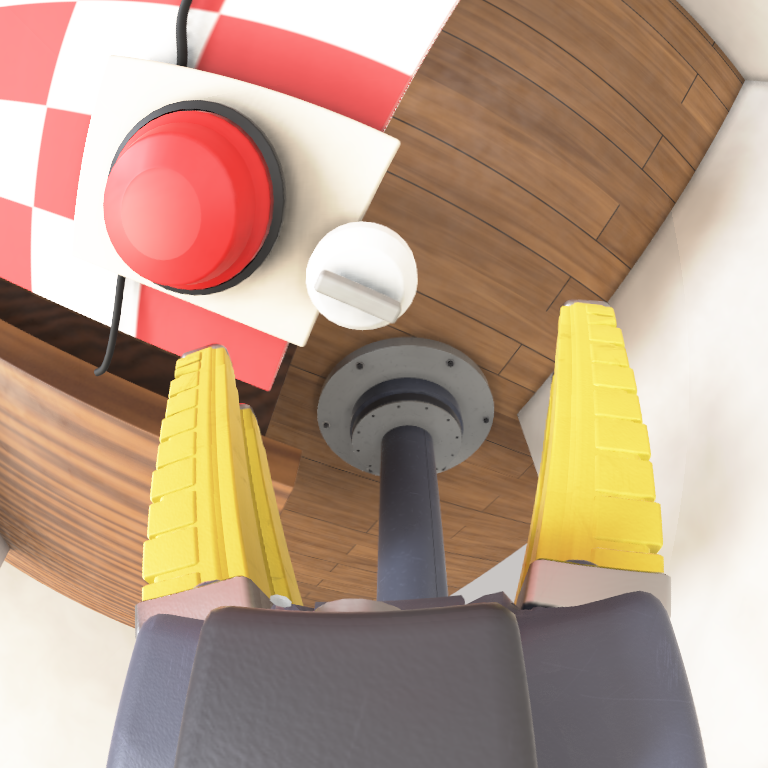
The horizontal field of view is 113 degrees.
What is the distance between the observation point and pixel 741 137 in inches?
21.11

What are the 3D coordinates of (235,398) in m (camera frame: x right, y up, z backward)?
(-0.049, -0.005, -0.122)

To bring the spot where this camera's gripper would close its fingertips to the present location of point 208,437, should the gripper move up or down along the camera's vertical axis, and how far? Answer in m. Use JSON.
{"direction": "down", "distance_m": 0.020}

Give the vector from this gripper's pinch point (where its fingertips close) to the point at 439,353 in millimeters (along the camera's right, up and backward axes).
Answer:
(143, 74, -876)

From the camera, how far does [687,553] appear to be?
0.50m

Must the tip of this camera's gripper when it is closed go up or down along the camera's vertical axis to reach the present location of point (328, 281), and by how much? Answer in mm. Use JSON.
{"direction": "up", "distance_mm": 32}

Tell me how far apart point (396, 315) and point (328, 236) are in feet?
0.14

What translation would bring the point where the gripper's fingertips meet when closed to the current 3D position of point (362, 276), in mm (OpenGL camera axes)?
(-13, 36, -4)

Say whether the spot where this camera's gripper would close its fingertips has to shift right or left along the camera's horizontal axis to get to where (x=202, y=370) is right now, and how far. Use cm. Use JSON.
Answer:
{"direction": "left", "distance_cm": 6.6}

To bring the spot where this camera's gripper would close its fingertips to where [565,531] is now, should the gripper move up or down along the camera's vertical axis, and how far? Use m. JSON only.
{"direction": "down", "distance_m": 0.032}

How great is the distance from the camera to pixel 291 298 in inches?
7.60

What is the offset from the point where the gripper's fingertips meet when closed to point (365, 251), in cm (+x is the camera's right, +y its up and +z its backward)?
(-1.1, 4.5, 0.1)

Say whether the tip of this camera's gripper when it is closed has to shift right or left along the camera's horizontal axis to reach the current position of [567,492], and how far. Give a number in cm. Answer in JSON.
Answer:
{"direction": "right", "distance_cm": 3.1}

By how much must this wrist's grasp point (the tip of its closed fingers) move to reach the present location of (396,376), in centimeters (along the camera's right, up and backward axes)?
(3.0, 1.4, -92.3)

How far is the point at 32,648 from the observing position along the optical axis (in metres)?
1.18

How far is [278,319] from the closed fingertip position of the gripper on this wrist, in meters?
0.09

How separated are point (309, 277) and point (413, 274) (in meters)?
0.04

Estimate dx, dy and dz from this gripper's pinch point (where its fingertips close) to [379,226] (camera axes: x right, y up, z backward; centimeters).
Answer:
(-0.6, 5.9, -0.6)

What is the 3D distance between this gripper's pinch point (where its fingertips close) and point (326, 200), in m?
0.09

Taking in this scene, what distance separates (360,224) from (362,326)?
0.143 feet
